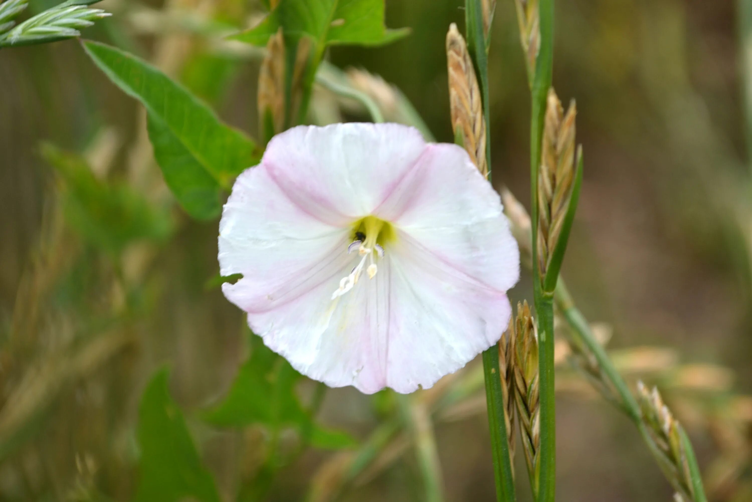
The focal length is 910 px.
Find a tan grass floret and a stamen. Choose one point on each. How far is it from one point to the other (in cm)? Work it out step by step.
Tan grass floret: at (527, 389), depth ≈ 6.9 cm
Stamen: at (362, 264), depth ≈ 7.8 cm
Gap in the image plane ≈ 1.6 cm
Depth gap = 7.8 − 6.9 = 0.9 cm
Total distance = √(gap in the image plane² + depth gap²) = √(1.6² + 0.9²) = 1.8 cm
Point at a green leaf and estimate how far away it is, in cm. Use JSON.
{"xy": [181, 132], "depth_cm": 8.4}
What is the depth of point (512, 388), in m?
0.07
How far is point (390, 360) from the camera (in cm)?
7.4
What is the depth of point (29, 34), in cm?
6.7
